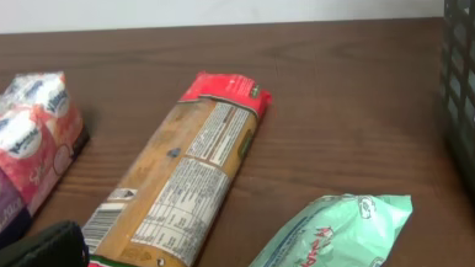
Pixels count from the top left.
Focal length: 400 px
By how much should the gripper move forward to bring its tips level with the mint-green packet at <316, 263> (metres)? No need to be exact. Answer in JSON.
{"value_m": 0.09}
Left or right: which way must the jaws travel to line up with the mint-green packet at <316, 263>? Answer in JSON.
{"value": "right"}
